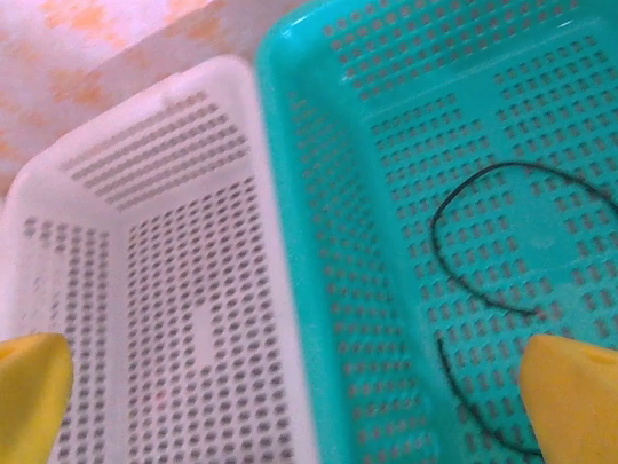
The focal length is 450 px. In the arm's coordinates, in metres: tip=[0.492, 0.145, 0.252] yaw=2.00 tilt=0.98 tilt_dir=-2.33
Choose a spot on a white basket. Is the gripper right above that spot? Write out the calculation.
White basket: at (139, 248)
Spot straight below the gripper: (472, 377)
Offset right in the picture ≈ -0.293 m
Offset up in the picture ≈ 0.121 m
Picture right, in the arm's axes = (cos(yaw), sin(yaw)) = (cos(2.00), sin(2.00)) = (-0.416, 0.909)
Picture up, in the arm's axes = (-sin(yaw), cos(yaw)) = (-0.909, -0.416)
Move = offset right × picture right + offset up × picture up = -0.293 × (-0.416, 0.909) + 0.121 × (-0.909, -0.416) = (0.012, -0.317) m
Target = tip + move = (0.492, 0.145) + (0.012, -0.317) = (0.504, -0.172) m
Distance to move = √(0.012² + (-0.317)²) = 0.317 m
Lined up (within 0.02 m)? 0.317 ≥ 0.02, so no
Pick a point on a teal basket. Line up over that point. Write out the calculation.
Teal basket: at (494, 41)
Spot straight below the gripper: (472, 377)
Offset right in the picture ≈ 0.054 m
Offset up in the picture ≈ 0.228 m
Picture right, in the arm's axes = (cos(yaw), sin(yaw)) = (cos(2.00), sin(2.00)) = (-0.416, 0.909)
Picture up, in the arm's axes = (-sin(yaw), cos(yaw)) = (-0.909, -0.416)
Move = offset right × picture right + offset up × picture up = 0.054 × (-0.416, 0.909) + 0.228 × (-0.909, -0.416) = (-0.230, -0.046) m
Target = tip + move = (0.492, 0.145) + (-0.230, -0.046) = (0.262, 0.099) m
Distance to move = √((-0.230)² + (-0.046)²) = 0.235 m
Already lined up (within 0.02 m)? 0.235 ≥ 0.02, so no
